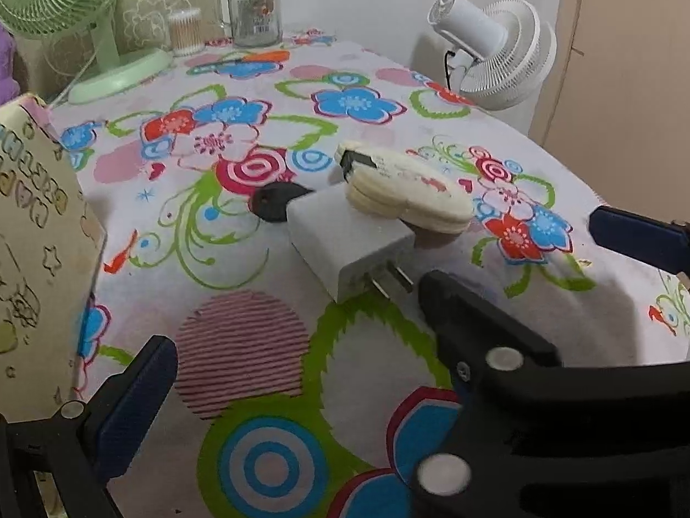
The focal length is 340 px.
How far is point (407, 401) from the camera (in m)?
0.112
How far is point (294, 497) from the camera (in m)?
0.089
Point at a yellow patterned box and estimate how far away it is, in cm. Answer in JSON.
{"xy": [37, 237], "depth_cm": 10.4}
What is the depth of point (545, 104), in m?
0.923
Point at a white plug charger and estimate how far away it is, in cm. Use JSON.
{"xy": [346, 244], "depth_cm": 13.4}
